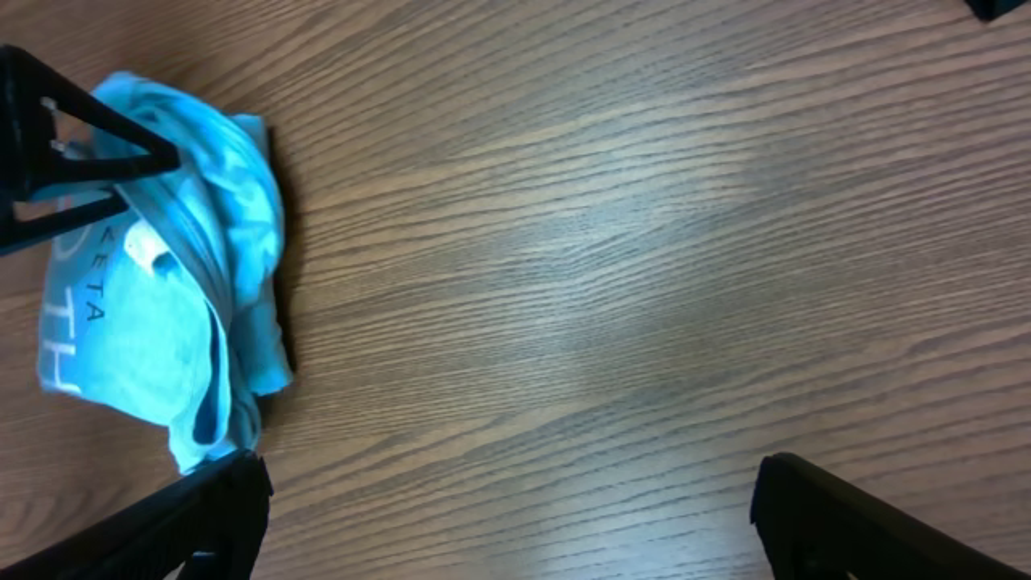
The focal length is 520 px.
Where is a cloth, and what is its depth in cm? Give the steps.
Pixel: (158, 329)
Edges: (142, 417), (226, 116)
Size in the image = √((226 − 142)² + (417 − 116)²) = 313 px
Real size ≈ 19.1 cm
Depth = focal length × real size / size in the image = 520 × 19.1 / 313 = 31.7 cm
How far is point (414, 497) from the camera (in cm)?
33.8
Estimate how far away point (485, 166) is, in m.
0.32
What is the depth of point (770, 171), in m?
0.29
